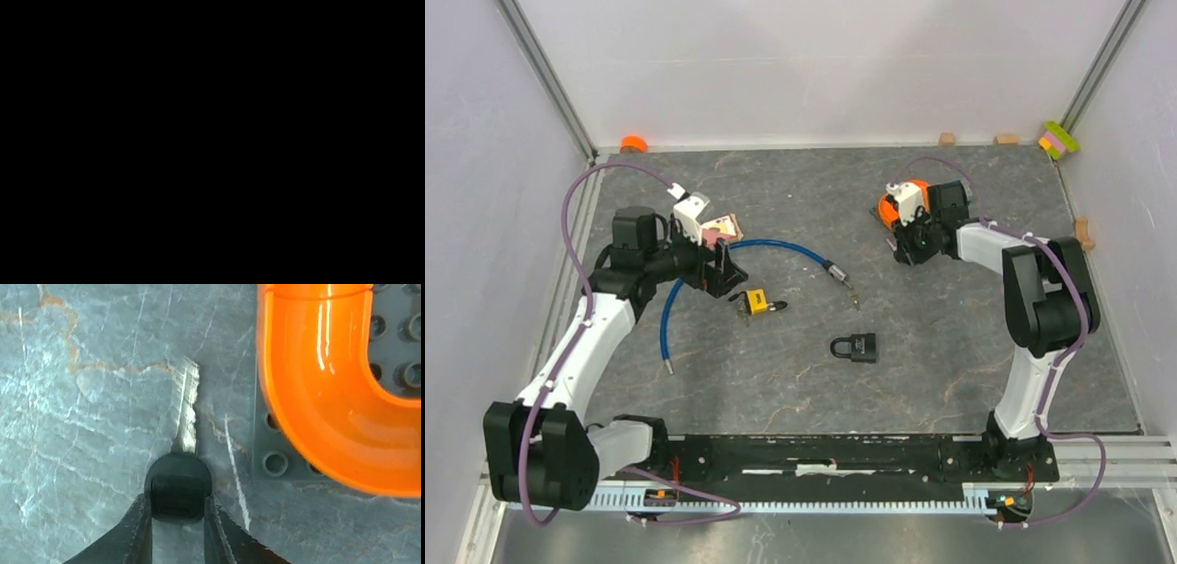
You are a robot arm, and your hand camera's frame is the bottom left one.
What depth does the camera see the orange toy bricks near (x=340, y=379) at?
The orange toy bricks near (x=340, y=379) appears at a camera distance of 119mm.
Tell me whether the orange toy bricks near (x=340, y=379) is left or right of the end effector.
The orange toy bricks near (x=340, y=379) is positioned to the gripper's right.
Current distance from fingertips to the key near (x=180, y=476)?
Measured from the fingertips, the key near (x=180, y=476) is 10mm away.
